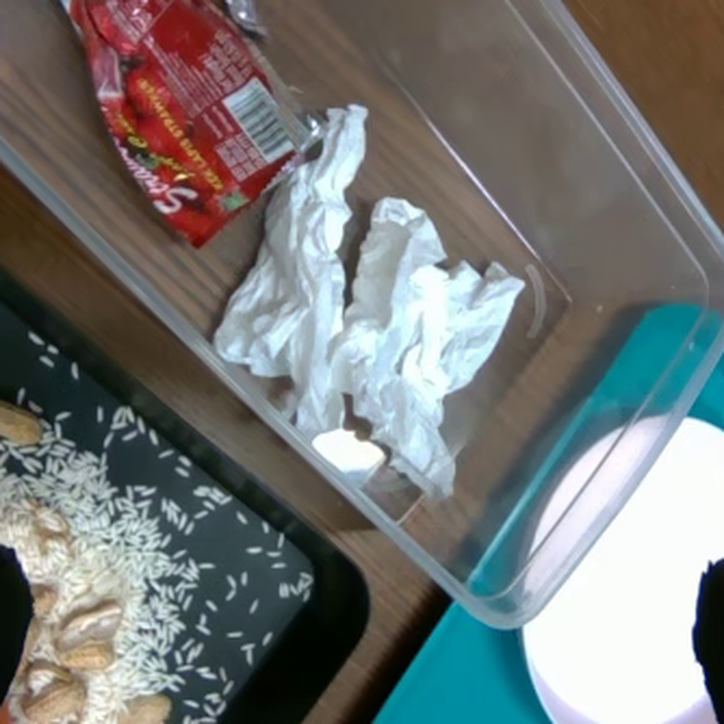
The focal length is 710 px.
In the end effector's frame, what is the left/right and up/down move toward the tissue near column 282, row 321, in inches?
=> left: 1.3, down: 2.1
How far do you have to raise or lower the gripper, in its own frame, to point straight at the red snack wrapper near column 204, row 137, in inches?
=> up: 0.8
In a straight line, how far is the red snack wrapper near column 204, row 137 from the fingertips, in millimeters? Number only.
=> 224
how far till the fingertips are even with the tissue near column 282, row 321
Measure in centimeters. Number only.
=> 19.8
